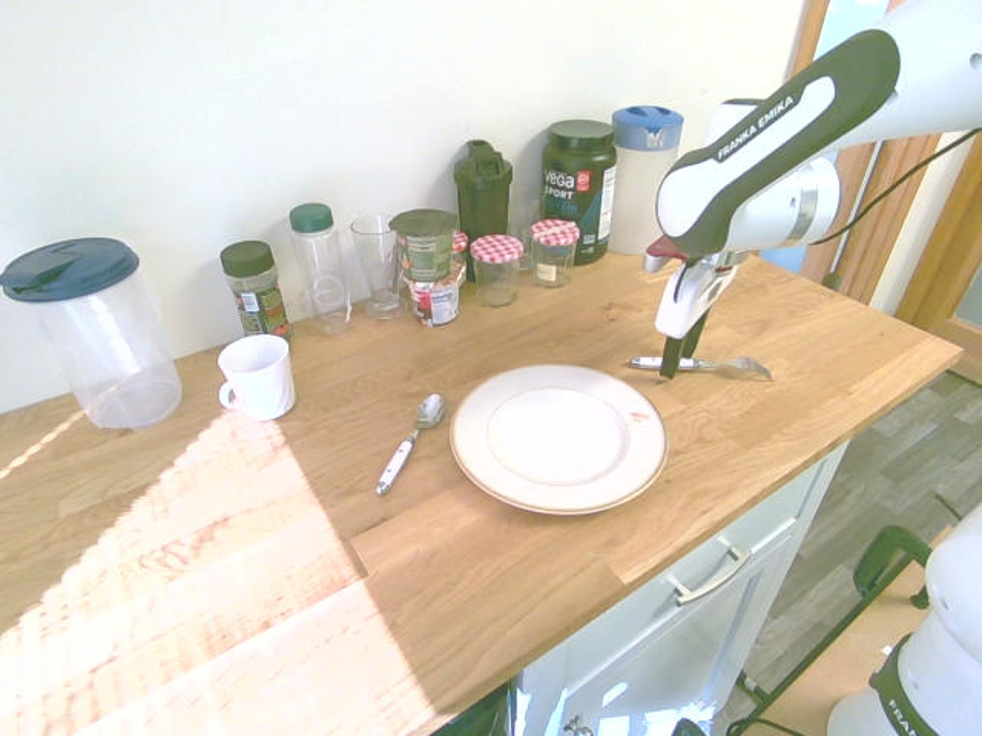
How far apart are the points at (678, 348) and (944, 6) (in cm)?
44.5
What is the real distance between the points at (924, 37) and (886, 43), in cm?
2.1
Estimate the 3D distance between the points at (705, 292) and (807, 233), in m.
0.155
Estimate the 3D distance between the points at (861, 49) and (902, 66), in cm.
2.9
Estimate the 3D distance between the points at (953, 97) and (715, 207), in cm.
18.0
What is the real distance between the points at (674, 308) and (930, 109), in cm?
32.1
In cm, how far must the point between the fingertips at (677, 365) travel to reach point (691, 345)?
3.6
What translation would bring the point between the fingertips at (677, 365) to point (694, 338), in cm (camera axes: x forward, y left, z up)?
-0.1, -2.3, 3.8
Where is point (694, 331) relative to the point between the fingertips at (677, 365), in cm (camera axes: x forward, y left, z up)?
-0.5, -2.2, 4.7
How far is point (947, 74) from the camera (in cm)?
38.4
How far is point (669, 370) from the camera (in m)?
0.805
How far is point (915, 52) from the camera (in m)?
0.391
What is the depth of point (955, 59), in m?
0.379
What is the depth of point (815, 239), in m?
0.603
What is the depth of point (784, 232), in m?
0.581
